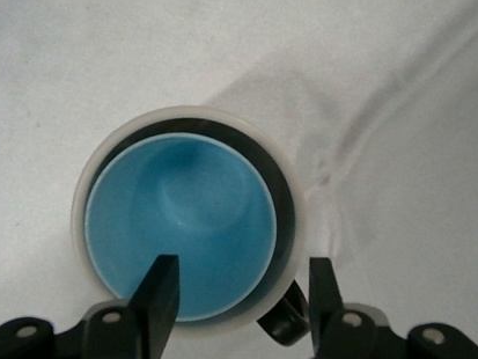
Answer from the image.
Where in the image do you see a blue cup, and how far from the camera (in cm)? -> 179,211, 24 cm
